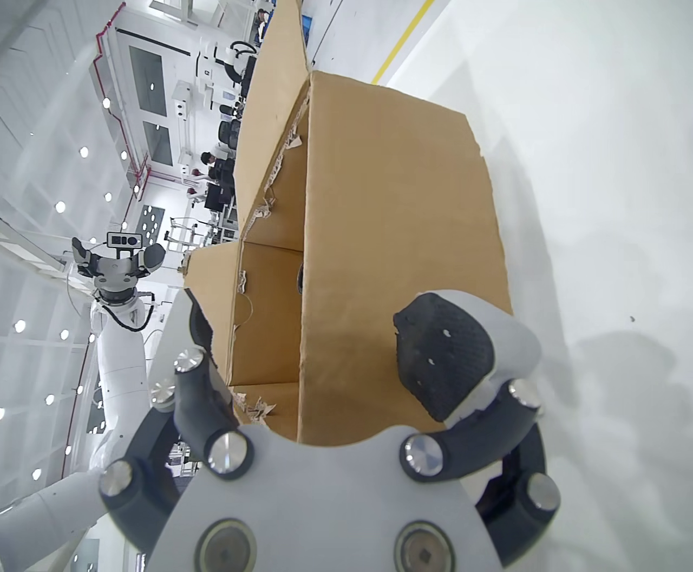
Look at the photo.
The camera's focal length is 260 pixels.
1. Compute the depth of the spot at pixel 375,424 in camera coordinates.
approx. 0.12 m
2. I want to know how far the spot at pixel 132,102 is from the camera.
approx. 5.48 m
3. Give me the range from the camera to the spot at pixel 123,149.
approx. 5.82 m
